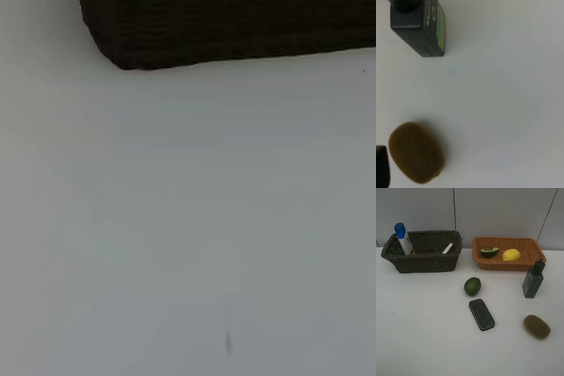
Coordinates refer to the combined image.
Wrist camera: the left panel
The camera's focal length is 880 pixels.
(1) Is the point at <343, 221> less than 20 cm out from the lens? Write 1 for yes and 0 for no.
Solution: 0
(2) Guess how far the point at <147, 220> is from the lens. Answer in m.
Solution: 0.468 m.
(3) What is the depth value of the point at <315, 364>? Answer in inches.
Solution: 16.3 in.
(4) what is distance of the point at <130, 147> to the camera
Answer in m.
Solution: 0.501 m.
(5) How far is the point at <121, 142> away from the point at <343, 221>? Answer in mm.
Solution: 133 mm.
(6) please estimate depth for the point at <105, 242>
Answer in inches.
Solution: 18.0 in.
